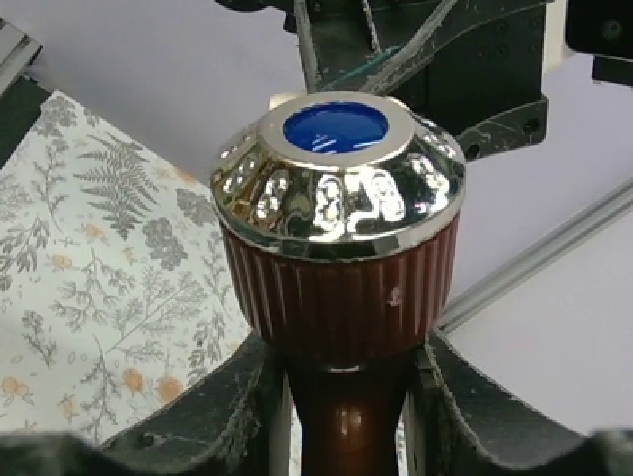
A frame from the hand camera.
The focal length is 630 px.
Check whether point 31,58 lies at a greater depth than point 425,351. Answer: Yep
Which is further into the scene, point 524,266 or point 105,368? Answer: Point 524,266
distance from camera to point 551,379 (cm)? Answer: 84.4cm
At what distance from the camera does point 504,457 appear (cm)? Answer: 6.2cm
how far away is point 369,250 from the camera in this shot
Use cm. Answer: 8.0cm
